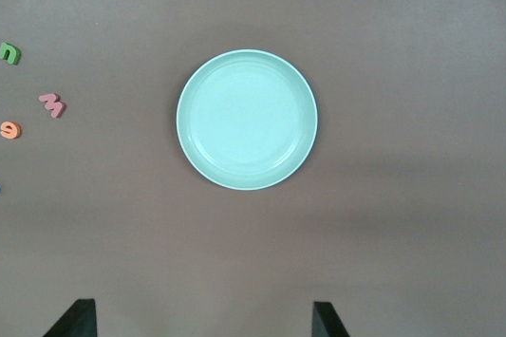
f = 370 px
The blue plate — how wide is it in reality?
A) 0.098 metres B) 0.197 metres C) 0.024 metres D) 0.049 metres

B

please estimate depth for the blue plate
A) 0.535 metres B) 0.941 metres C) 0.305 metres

A

